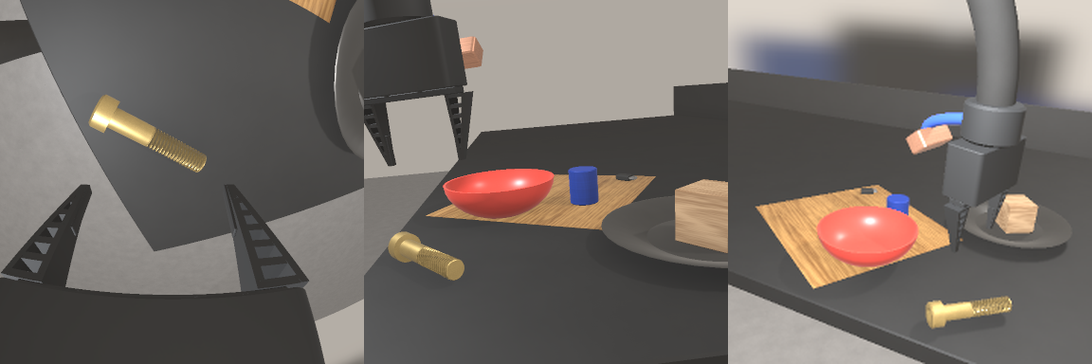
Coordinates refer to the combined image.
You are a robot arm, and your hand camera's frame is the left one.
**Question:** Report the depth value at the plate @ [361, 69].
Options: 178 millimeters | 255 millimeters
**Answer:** 178 millimeters

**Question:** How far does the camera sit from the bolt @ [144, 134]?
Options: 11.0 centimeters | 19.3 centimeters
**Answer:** 19.3 centimeters

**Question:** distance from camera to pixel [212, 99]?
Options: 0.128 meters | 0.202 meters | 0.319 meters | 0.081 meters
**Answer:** 0.202 meters

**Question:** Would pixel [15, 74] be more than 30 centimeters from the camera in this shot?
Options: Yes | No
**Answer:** Yes

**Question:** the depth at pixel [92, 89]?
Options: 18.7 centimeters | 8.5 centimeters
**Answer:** 18.7 centimeters

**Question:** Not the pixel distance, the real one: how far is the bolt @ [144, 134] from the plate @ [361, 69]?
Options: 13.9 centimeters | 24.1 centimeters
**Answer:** 24.1 centimeters

